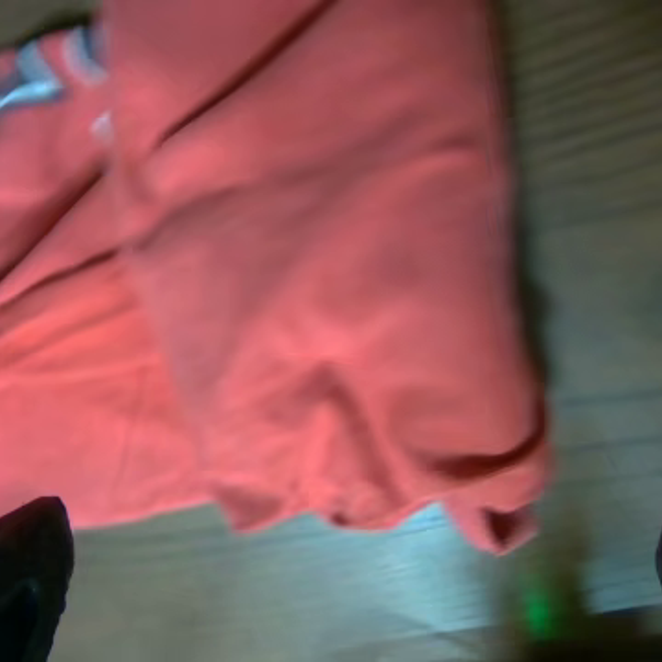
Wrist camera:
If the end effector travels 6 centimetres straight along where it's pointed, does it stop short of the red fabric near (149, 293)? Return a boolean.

True

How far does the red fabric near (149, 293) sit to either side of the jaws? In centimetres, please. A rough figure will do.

Maybe 6 centimetres left.

